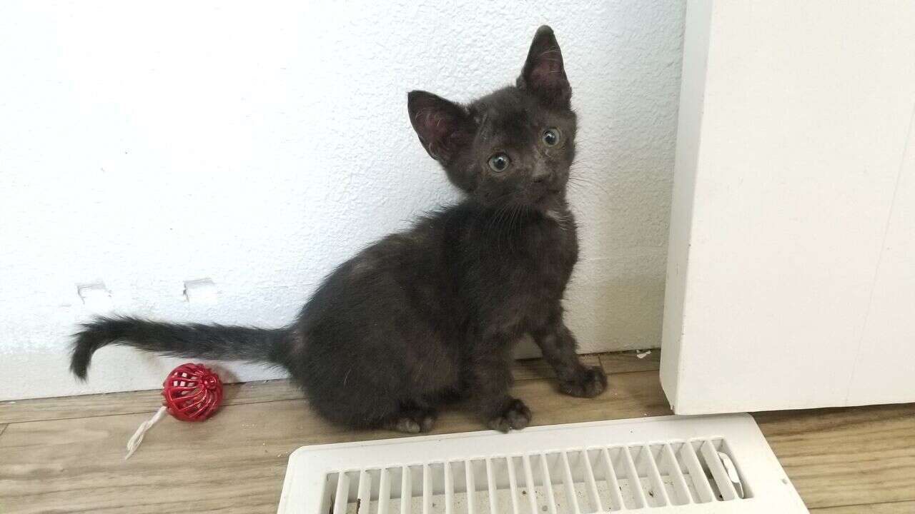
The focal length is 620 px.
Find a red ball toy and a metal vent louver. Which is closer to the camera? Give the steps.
Red ball toy: at (183, 399), depth: about 40.7 cm
Metal vent louver: at (549, 472), depth: about 35.6 cm
Compare the depths: 35.6 < 40.7
Closer to the camera: metal vent louver
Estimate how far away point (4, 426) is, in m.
0.432
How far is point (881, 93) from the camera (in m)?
0.284
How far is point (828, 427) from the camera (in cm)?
37.2
